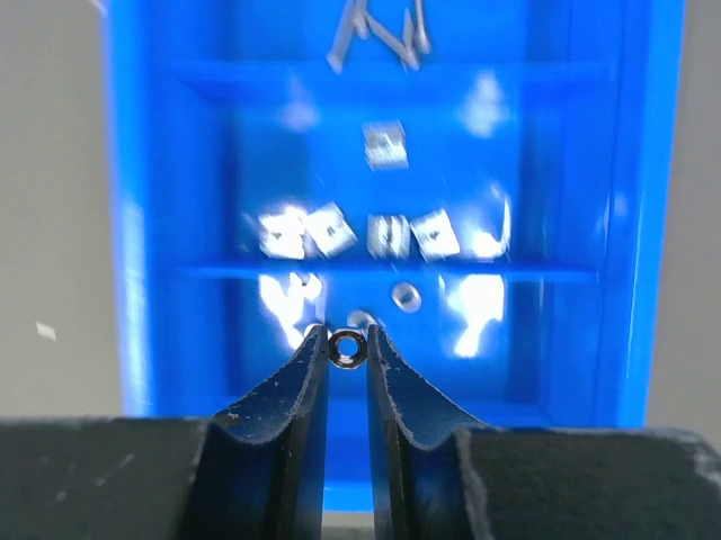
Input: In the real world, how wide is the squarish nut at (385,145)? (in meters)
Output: The span of the squarish nut at (385,145) from edge to edge is 0.021 m.
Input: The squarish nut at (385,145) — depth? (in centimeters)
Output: Looking through the camera, the squarish nut at (385,145) is about 23.2 cm away.
